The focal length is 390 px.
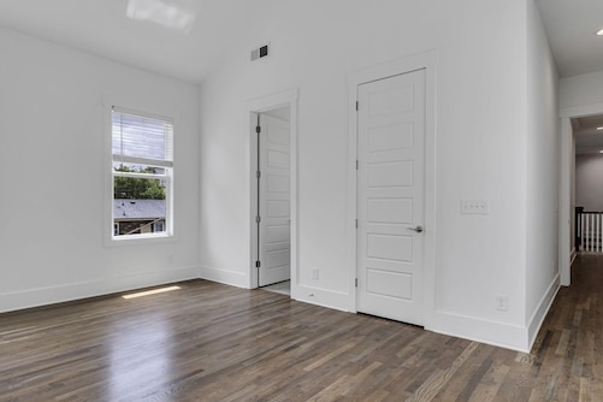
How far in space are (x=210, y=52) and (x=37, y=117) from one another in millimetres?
2316

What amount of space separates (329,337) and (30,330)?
2.77 metres

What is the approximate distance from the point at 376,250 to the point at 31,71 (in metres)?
4.32

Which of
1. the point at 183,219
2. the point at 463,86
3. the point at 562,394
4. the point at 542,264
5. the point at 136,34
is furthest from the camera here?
the point at 183,219

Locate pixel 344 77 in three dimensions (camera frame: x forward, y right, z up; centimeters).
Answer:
(426, 47, 134)

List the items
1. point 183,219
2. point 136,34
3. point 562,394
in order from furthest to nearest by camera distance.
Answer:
point 183,219, point 136,34, point 562,394

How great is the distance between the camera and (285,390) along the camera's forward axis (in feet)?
7.84

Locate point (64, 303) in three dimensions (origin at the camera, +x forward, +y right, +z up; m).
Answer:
(4.54, -2.78, -1.21)

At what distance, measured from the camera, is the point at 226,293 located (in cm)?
505

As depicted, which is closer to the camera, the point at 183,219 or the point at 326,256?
the point at 326,256

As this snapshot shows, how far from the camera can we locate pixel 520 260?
308 centimetres

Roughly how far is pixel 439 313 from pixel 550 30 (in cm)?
328

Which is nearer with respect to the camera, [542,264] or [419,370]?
[419,370]

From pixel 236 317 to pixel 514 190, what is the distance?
2.87 metres

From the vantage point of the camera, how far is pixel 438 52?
139 inches

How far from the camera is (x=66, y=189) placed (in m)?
4.71

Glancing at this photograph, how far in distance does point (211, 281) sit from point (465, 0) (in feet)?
15.5

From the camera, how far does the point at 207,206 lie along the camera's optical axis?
19.5ft

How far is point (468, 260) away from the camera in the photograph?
332 centimetres

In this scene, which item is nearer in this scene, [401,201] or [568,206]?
[401,201]

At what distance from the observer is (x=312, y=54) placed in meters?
4.58

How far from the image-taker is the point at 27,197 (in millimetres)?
4395

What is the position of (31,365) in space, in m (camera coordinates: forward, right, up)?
(2.81, -1.96, -1.20)
